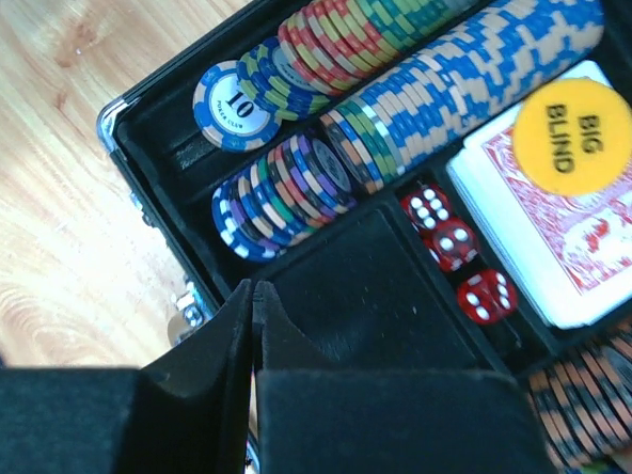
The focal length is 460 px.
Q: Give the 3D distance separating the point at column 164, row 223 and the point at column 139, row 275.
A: 2.0 inches
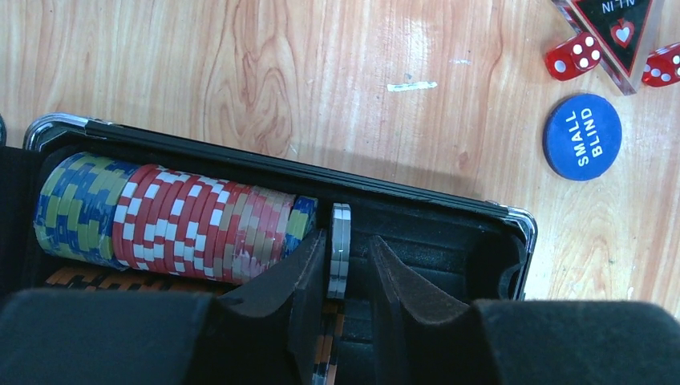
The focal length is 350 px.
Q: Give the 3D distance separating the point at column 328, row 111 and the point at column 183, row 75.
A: 2.7 inches
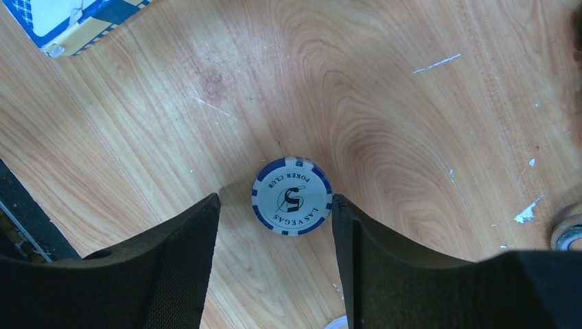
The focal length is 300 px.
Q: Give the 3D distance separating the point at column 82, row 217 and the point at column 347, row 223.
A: 5.6 inches
